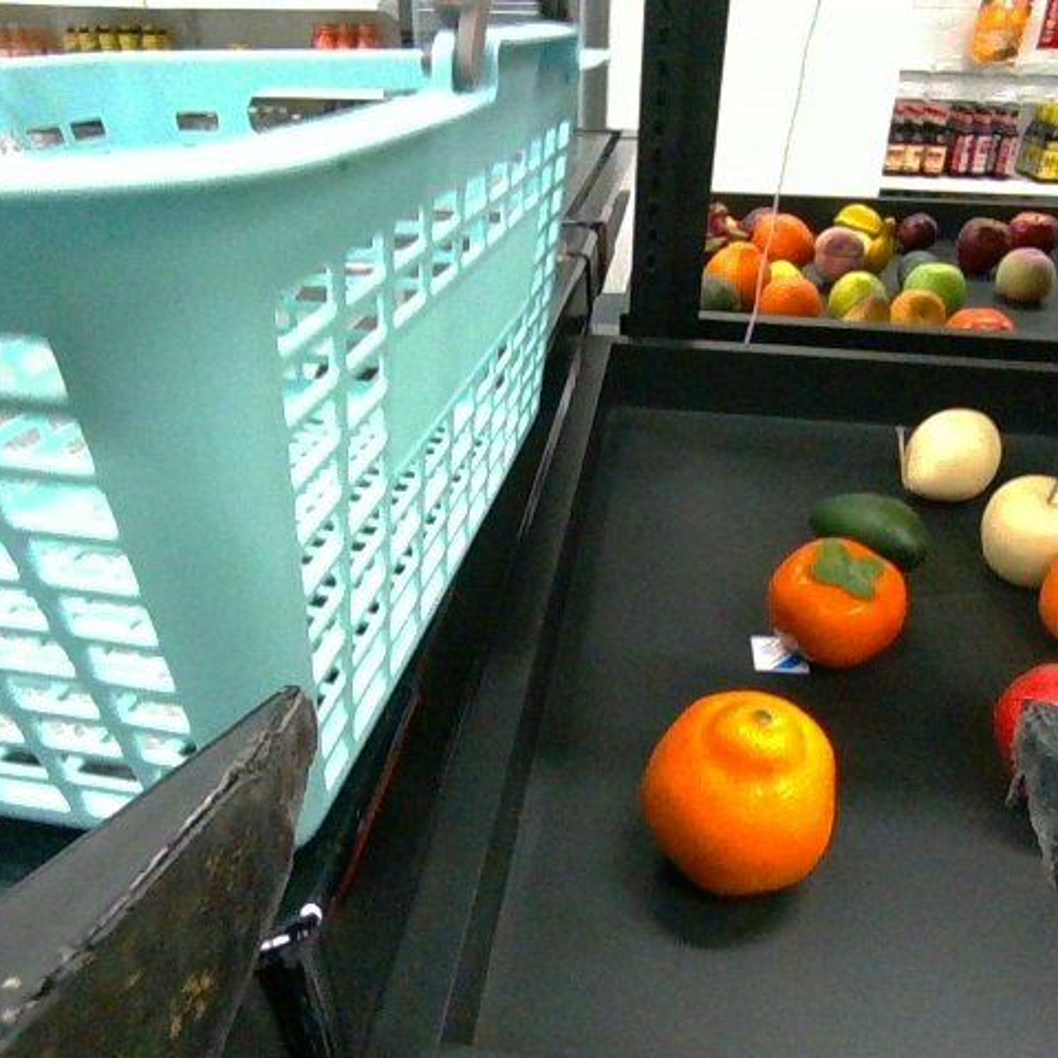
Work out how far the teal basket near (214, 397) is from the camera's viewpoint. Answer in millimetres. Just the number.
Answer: 161
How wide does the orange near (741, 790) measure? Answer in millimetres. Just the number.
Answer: 95
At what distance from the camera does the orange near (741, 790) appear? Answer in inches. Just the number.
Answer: 16
